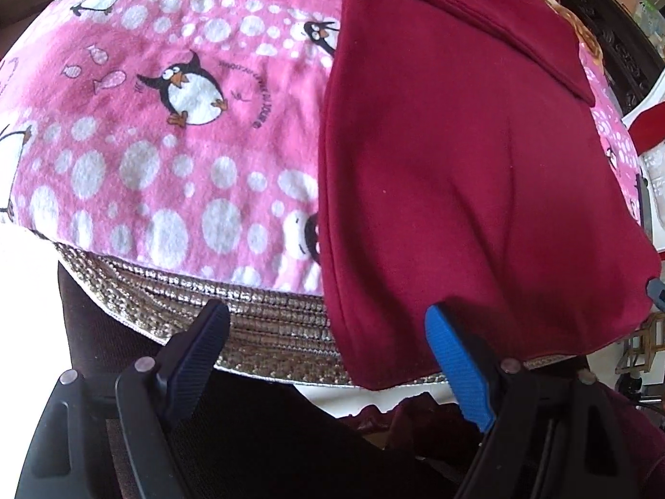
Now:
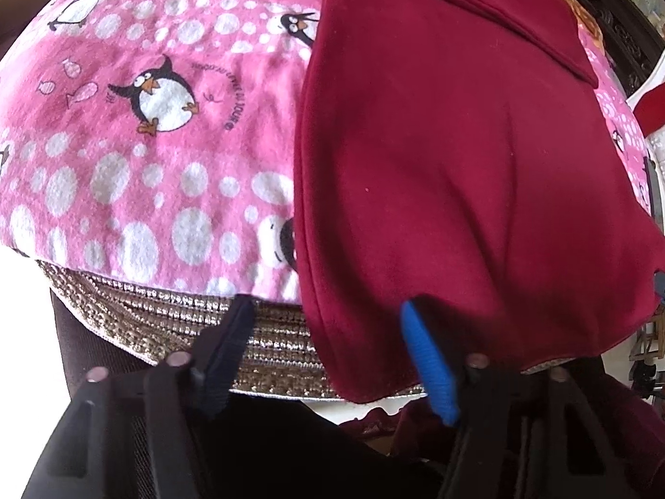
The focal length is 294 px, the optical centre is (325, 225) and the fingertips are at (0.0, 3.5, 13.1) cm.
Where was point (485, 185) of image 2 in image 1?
[488, 193]
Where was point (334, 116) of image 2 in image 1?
[355, 122]
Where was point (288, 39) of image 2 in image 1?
[311, 46]
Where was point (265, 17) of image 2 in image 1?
[288, 22]
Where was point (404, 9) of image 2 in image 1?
[418, 24]
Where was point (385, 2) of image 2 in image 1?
[401, 15]
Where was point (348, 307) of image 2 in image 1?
[366, 299]
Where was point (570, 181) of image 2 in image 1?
[564, 193]
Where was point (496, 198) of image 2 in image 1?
[497, 205]
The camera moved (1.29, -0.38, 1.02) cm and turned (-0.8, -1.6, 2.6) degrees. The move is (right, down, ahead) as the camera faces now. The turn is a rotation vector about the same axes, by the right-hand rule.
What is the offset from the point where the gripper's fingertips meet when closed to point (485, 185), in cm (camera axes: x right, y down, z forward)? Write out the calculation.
In image 1: (488, 193)
Lens distortion: too large to triangulate
Depth by eye ≈ 14.5 cm
Right of the camera ≈ 8.9 cm
Down from the camera ≈ -2.3 cm
From the fingertips = (right, down, depth) - fingertips = (8.9, -2.3, 14.5) - (0.0, 3.5, 13.1) = (8.9, -5.8, 1.4) cm
Between the fingers? no
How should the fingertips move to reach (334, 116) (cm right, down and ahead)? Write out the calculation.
In image 1: (355, 122)
Lens distortion: small
Without the rotation = (355, 122) rotated by (0.8, 1.6, -2.6) degrees = (359, 116)
Shift in x = 359 - 334 = 25 px
Pixels from centre = 359 - 325 = 34 px
Depth = (focal length × move right - pixels from centre × move ahead) / shift = (294 × 1.29 - 34 × 1.02) / 25 = (379.26 - 34.68) / 25 = 344.58 / 25 = 13.8 cm
Right of the camera ≈ 0.4 cm
Down from the camera ≈ -5.4 cm
From the fingertips = (right, down, depth) - fingertips = (0.4, -5.4, 13.8) - (0.0, 3.5, 13.1) = (0.4, -8.9, 0.7) cm
Between the fingers? no
